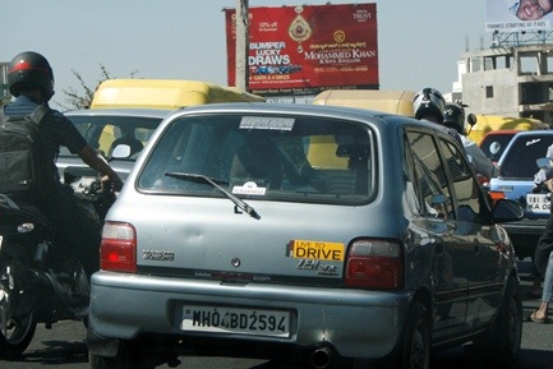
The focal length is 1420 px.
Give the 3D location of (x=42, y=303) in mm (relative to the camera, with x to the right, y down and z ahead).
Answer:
(-1393, 708, 8541)

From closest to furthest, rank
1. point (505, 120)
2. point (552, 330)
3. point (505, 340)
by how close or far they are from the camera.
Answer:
1. point (505, 340)
2. point (552, 330)
3. point (505, 120)

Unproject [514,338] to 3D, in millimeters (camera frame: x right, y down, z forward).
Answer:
(1509, 982, 8997)

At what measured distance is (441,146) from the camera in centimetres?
831

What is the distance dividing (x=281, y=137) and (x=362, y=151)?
44 cm

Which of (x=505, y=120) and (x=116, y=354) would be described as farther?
(x=505, y=120)

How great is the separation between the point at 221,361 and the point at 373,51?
63181mm

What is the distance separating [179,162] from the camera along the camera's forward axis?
23.2ft

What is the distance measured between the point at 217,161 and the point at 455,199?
165 centimetres

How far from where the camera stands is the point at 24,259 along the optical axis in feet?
27.8

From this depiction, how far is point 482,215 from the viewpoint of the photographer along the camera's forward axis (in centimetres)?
854

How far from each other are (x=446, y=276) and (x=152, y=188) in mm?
1604

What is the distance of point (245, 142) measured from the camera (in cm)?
710

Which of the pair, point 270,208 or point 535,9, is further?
point 535,9

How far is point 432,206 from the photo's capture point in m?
7.38

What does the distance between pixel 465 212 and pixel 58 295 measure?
2.47 metres

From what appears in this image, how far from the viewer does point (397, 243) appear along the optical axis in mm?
6548

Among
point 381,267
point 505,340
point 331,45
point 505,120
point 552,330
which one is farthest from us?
point 331,45

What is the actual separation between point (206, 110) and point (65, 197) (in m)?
1.79

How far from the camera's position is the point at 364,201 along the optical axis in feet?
21.9

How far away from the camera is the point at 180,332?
666 centimetres

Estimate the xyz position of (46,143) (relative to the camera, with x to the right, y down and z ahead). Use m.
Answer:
(-1.38, -0.25, 8.59)
